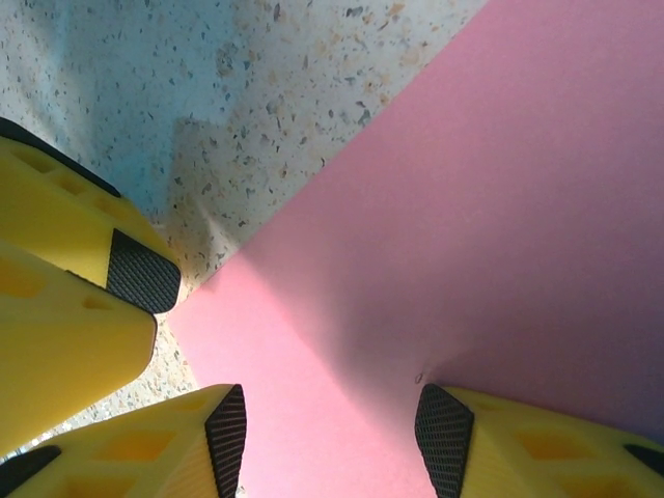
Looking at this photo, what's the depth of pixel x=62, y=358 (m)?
I'd estimate 0.073 metres.

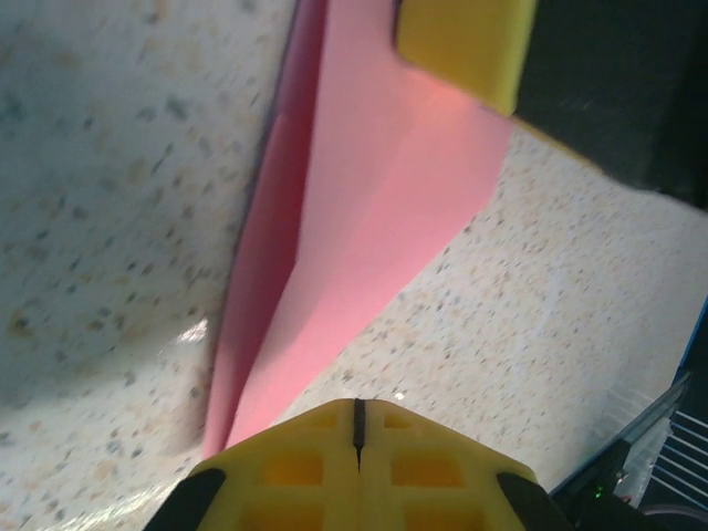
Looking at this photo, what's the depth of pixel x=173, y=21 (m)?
I'd estimate 0.081 metres.

